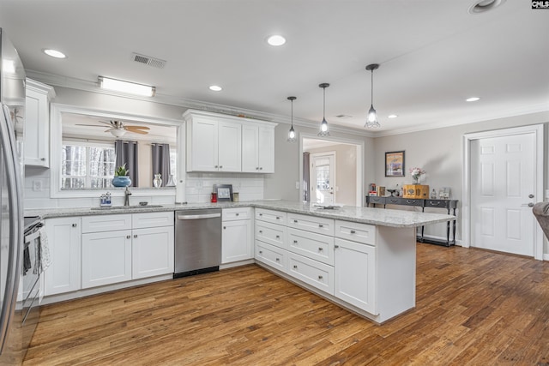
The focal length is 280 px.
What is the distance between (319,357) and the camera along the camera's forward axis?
6.27 ft

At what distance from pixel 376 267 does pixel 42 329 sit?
2791 mm

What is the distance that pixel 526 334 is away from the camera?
2.18m

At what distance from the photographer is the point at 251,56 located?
8.70 feet

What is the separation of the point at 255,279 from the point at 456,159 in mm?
4335

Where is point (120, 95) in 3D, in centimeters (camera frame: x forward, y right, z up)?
(358, -200, 113)

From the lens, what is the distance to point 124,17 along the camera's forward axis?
6.68 ft

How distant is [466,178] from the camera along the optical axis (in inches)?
197

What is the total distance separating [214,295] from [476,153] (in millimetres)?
5037

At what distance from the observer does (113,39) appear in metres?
2.34

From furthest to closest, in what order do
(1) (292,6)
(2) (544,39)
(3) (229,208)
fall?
1. (3) (229,208)
2. (2) (544,39)
3. (1) (292,6)

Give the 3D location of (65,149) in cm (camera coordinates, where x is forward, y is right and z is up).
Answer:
(344, -260, 42)

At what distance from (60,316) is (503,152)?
21.0 feet

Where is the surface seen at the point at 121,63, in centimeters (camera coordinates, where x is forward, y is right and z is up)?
(283, -157, 122)

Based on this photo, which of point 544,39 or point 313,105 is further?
point 313,105

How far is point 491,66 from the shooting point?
2828 millimetres

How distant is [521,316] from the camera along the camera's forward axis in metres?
2.47

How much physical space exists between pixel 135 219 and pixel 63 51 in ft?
5.85

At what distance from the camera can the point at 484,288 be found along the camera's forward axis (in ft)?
10.2

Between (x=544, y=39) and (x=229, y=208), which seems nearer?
(x=544, y=39)

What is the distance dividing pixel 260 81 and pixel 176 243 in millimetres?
2248

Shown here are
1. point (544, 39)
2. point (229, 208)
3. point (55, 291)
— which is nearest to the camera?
point (544, 39)

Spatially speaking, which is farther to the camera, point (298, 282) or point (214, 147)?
point (214, 147)
